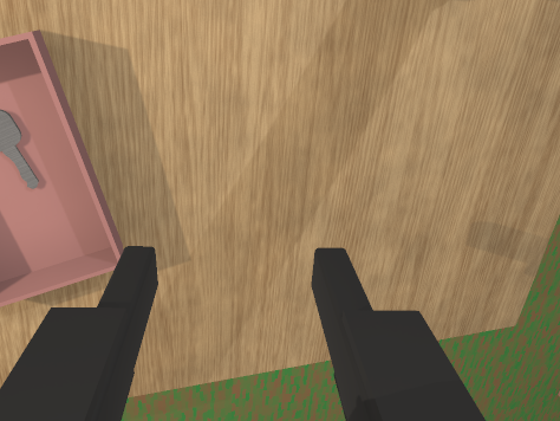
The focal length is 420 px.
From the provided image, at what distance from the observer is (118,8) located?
0.25 meters

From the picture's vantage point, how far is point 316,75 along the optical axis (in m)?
0.32

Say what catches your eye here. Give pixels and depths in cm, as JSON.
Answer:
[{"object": "key", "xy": [4, 141], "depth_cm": 24.9}]

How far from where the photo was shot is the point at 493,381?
215.6cm

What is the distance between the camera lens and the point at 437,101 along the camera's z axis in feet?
1.21

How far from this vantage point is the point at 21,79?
9.53 inches

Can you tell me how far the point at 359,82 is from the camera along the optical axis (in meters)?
0.33

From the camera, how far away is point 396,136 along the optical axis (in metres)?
0.37

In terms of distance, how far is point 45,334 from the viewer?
107 mm

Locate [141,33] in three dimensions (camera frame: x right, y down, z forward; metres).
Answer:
(-0.091, -0.115, 0.261)

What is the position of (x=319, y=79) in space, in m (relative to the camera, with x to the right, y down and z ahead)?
(0.028, -0.099, 0.320)
